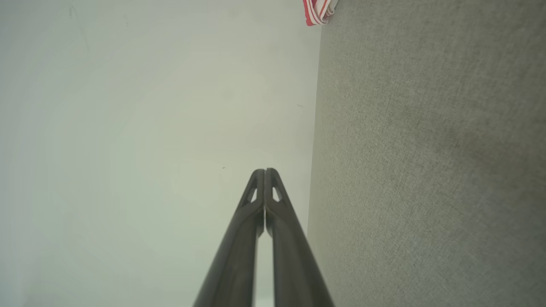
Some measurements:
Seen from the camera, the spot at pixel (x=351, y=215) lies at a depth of 263 millimeters.
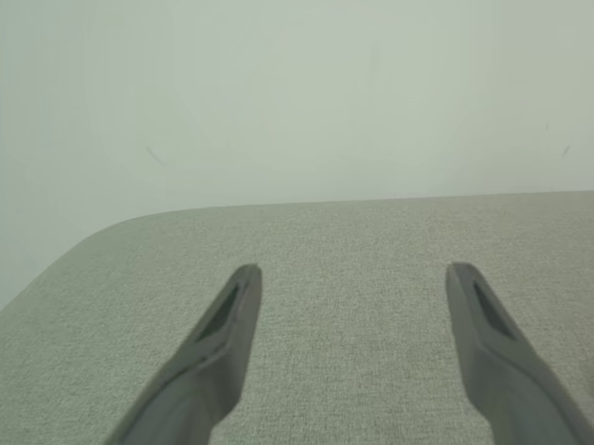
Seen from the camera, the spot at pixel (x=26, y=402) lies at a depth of 288 millimeters.
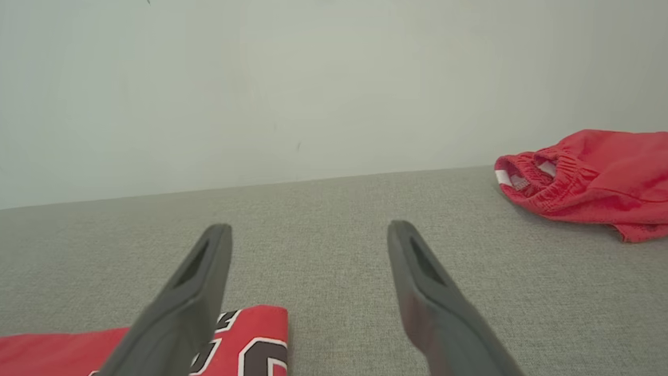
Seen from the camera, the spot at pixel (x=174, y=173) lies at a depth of 700 millimeters.
